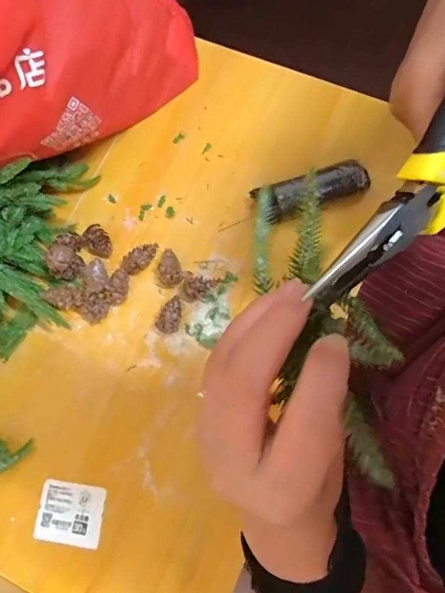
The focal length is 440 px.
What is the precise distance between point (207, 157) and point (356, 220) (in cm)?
16.7

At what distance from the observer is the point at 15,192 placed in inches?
15.50

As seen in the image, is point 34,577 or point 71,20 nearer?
point 71,20

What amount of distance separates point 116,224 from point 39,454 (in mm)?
231

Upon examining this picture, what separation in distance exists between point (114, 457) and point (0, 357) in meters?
0.150

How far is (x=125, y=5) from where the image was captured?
383 mm

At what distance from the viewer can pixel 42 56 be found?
310 millimetres

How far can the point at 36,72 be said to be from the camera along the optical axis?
314 millimetres

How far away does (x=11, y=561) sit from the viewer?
15.45 inches

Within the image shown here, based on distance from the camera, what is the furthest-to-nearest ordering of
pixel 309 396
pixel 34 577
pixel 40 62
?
pixel 34 577
pixel 40 62
pixel 309 396

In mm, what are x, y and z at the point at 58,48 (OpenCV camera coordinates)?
(-126, -191, 327)

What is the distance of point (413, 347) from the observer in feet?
1.502

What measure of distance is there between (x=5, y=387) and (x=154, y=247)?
196 mm

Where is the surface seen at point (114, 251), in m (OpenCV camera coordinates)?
(-0.109, -0.046, 0.438)

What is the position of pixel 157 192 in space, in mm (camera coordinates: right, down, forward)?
(-69, -109, 454)

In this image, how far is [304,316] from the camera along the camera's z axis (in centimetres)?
16.3

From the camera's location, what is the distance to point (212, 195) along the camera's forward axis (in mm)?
451

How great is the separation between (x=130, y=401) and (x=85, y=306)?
9.8 centimetres

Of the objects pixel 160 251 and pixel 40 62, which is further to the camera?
pixel 160 251

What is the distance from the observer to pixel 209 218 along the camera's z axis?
1.462 ft

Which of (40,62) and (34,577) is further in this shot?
(34,577)

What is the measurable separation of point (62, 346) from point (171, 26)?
343 mm

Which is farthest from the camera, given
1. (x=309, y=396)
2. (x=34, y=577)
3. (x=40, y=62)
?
(x=34, y=577)
